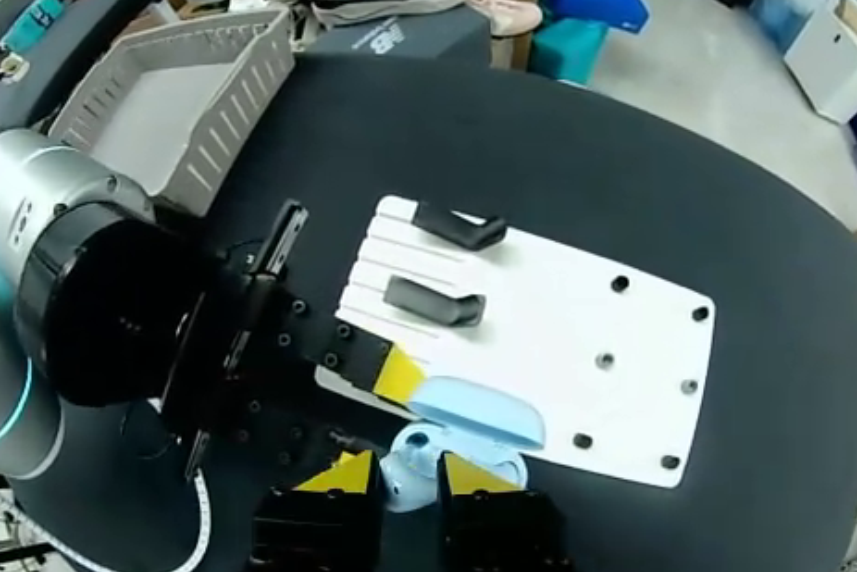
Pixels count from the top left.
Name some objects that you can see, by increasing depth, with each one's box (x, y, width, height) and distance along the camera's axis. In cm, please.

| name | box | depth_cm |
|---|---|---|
| white board | [337, 196, 379, 291] | 25.0 |
| black plastic handle | [383, 276, 102, 52] | 26.2 |
| black plastic handle | [411, 202, 96, 50] | 27.4 |
| gray plastic basket | [50, 9, 244, 206] | 39.5 |
| dark gray shoe box | [307, 6, 184, 61] | 52.5 |

